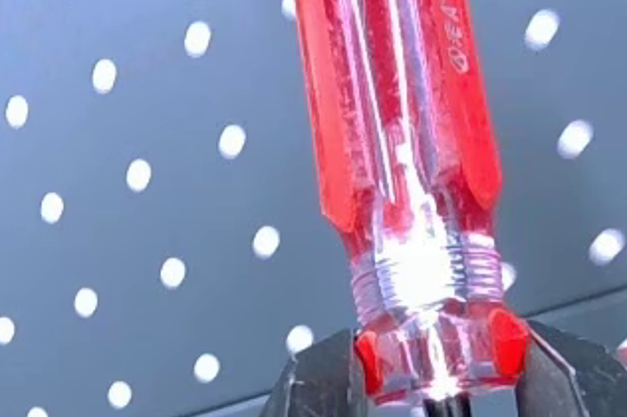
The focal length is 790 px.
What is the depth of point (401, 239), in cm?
10.2
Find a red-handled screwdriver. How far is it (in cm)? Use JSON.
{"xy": [403, 139], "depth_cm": 10.3}
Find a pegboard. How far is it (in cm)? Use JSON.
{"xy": [42, 255], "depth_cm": 19.4}
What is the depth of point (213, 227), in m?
0.19
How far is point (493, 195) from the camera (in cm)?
10.3
